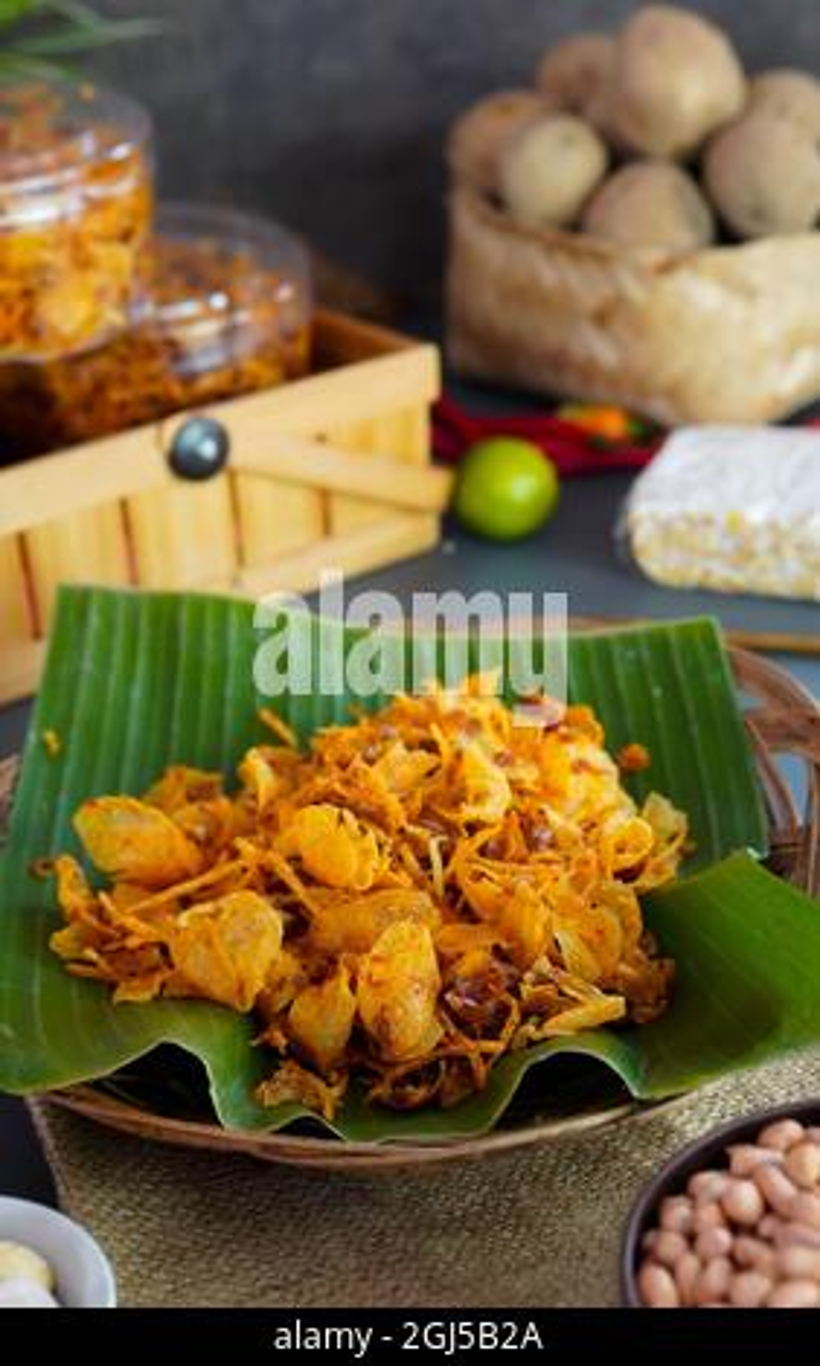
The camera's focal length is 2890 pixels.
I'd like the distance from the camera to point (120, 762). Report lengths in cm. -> Approximately 100.2 centimetres
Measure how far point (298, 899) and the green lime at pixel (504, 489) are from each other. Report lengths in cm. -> Approximately 36.5 centimetres
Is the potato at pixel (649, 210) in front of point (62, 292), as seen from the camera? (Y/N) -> N
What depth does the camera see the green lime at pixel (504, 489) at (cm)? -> Approximately 122.6 centimetres
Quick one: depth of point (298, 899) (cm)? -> Approximately 90.2 centimetres
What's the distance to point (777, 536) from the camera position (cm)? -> Approximately 117.3 centimetres
